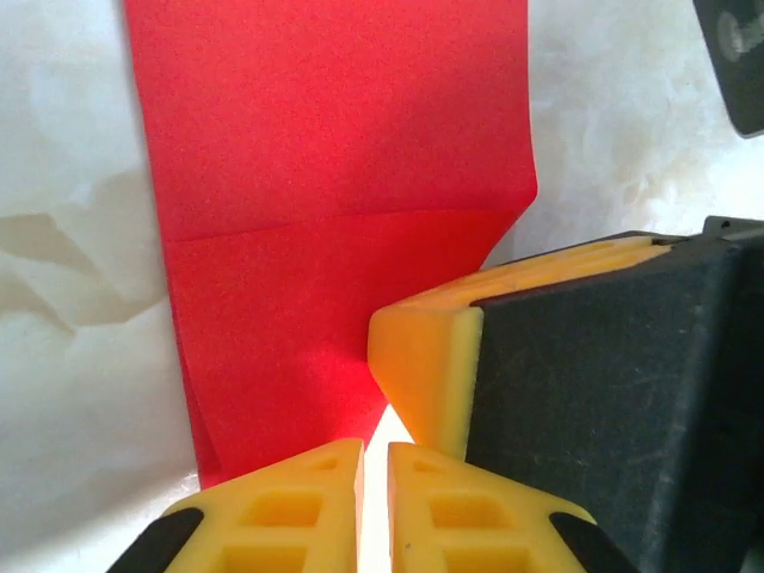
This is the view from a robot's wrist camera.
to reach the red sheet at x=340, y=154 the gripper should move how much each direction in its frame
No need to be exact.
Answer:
8 mm to the left, 54 mm up and 33 mm forward, relative to the hand.
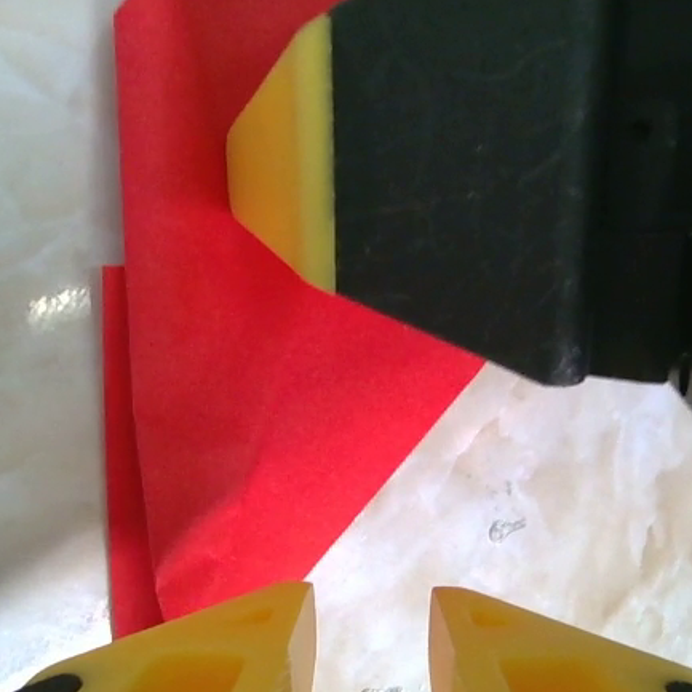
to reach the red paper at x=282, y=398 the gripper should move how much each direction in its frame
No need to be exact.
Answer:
19 mm to the left, 13 mm up and 44 mm forward, relative to the hand.
